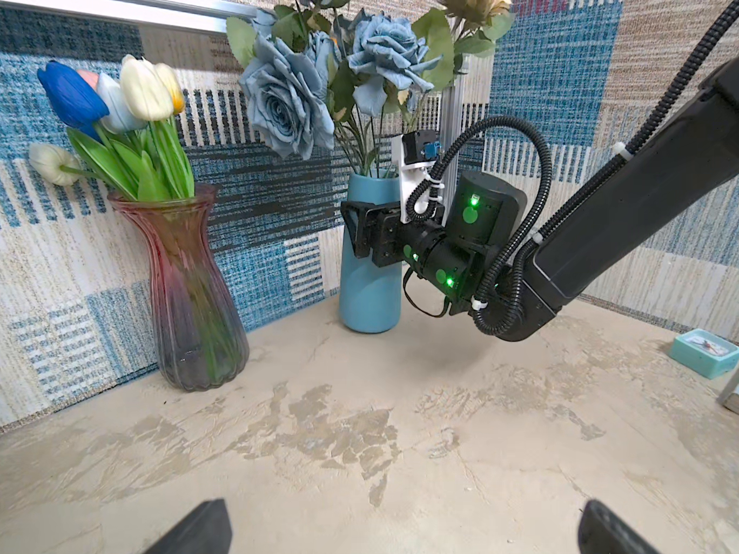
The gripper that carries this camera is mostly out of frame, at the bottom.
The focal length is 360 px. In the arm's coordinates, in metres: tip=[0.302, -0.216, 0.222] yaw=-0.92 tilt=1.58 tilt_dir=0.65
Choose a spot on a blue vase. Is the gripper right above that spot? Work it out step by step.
Blue vase: pixel (368, 297)
Going straight down, the gripper lands: below the picture
Error right in the picture ≈ -0.042 m
Error up in the picture ≈ 0.428 m
Picture right, in the arm's axes = (cos(yaw), sin(yaw)) = (cos(-0.92), sin(-0.92)) = (0.606, -0.796)
Picture up, in the arm's axes = (-sin(yaw), cos(yaw)) = (0.796, 0.606)
Move = error right * picture right + error up * picture up = -0.042 * (0.606, -0.796) + 0.428 * (0.796, 0.606) = (0.315, 0.293) m
Goal = tip + move = (0.302, -0.216) + (0.315, 0.293) = (0.617, 0.077) m
Distance to move = sqrt(0.315^2 + 0.293^2) = 0.430 m
Lined up (within 0.02 m)? 0.430 >= 0.02, so no
